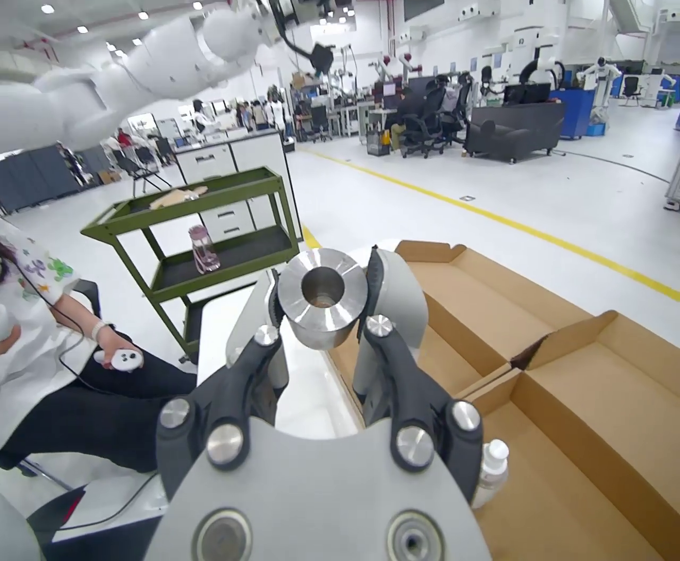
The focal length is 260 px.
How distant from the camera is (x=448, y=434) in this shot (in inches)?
2.55

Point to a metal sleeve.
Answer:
(322, 291)

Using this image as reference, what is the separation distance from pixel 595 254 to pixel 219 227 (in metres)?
2.506

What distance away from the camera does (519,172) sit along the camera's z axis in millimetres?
2764

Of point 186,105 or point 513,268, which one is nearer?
point 513,268

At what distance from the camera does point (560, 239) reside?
5.383 ft

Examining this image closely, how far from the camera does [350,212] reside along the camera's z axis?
8.418 ft

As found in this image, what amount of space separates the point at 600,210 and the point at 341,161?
3.516 m

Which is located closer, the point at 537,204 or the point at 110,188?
the point at 537,204

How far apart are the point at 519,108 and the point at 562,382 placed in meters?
3.731

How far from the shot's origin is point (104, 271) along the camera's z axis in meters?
2.294

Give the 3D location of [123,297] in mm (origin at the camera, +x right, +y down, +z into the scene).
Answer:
(-1565, 222, 1907)

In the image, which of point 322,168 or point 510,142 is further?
point 322,168

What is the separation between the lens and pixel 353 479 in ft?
0.170

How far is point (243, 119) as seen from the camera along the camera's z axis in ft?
14.974

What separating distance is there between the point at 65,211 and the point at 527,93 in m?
7.097

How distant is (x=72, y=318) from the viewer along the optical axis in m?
0.637

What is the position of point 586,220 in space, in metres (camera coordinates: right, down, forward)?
(1.932, -0.359, 1.762)
